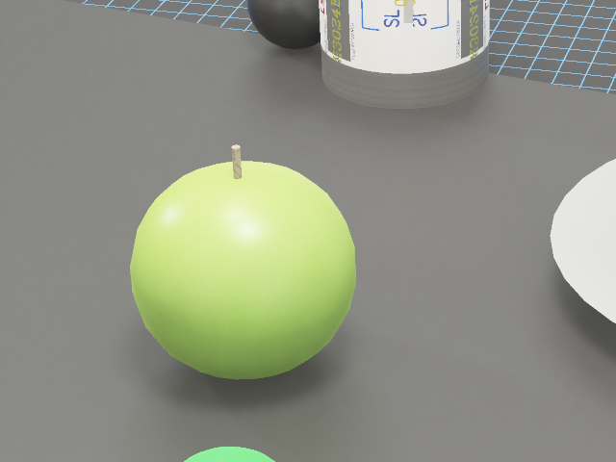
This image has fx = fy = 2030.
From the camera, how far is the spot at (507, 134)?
around 0.764 m
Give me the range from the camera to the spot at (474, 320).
around 0.649 m
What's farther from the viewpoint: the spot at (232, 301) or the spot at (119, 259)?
the spot at (119, 259)
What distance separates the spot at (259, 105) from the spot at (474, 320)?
around 0.179 m
